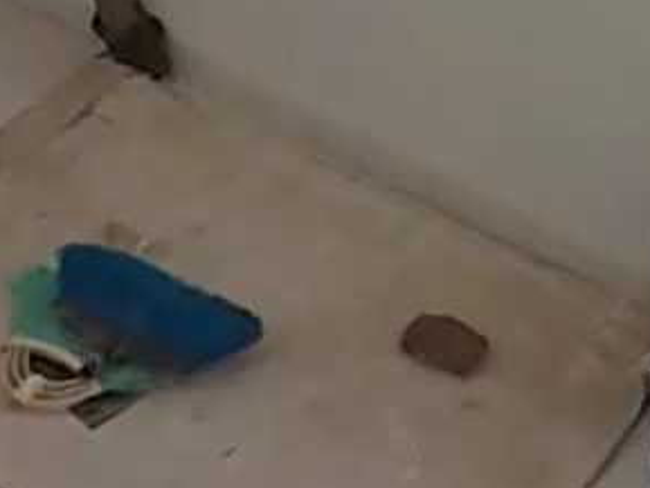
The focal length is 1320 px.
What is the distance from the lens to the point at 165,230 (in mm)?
1870

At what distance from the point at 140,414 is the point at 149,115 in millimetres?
579

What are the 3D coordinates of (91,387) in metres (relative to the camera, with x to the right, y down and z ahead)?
(-0.286, 0.176, 1.646)

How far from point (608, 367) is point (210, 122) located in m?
0.737

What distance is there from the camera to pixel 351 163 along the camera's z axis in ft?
6.640

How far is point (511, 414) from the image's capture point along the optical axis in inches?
64.41

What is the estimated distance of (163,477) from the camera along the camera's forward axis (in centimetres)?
157.6

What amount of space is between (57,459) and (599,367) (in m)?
0.678

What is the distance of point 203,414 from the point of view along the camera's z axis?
1.634 m

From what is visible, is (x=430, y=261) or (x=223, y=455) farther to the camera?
(x=430, y=261)

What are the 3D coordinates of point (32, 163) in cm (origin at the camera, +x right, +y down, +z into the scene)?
(-42.5, -11.9, 194.7)

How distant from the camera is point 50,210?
1.912 m

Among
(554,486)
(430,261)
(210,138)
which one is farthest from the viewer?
(210,138)

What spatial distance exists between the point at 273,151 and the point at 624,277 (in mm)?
569

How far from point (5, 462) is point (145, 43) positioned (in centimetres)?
75.2

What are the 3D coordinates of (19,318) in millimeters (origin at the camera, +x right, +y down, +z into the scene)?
(-391, 94, 1723)

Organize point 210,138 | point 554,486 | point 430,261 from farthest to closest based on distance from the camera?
1. point 210,138
2. point 430,261
3. point 554,486

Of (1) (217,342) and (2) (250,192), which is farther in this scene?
(2) (250,192)

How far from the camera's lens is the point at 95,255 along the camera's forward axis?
5.773 feet

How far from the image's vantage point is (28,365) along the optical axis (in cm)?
168.6

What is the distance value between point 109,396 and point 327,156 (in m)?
0.555

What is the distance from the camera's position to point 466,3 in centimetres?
212.0

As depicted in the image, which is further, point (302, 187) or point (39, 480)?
point (302, 187)
